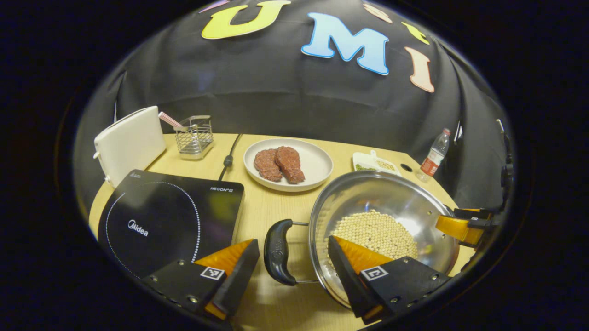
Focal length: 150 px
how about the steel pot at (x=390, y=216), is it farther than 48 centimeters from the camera No
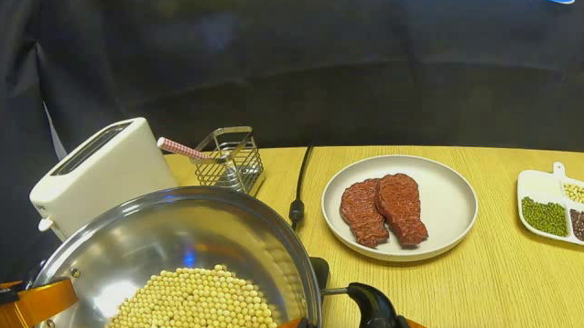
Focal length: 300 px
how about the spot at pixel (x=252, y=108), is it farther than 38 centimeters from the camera Yes
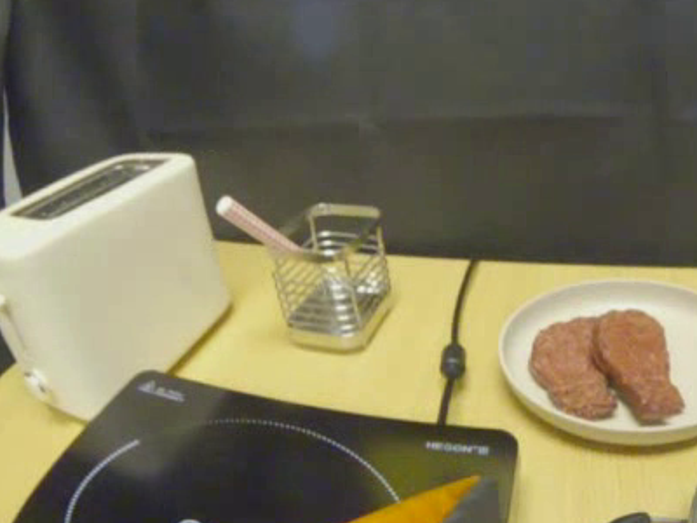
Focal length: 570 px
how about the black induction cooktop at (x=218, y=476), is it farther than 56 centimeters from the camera No
